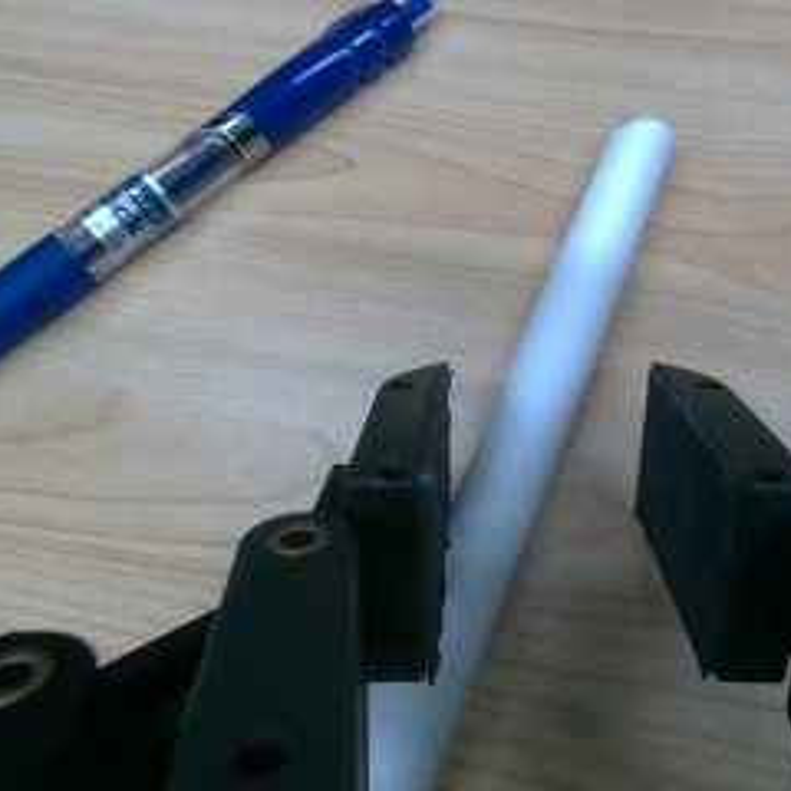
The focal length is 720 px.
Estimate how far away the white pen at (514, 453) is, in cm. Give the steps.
Actual span ≈ 1.3 cm
Opposite edges: (479, 440), (556, 470)
Span in pixels = √((556 - 479)² + (470 - 440)²) = 83 px
Distance from the camera = focal length · actual span / span in pixels = 720 · 1.3 / 83 = 11.3 cm
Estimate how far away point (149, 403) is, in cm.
12.8
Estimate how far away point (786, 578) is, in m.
0.072
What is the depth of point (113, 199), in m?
0.135
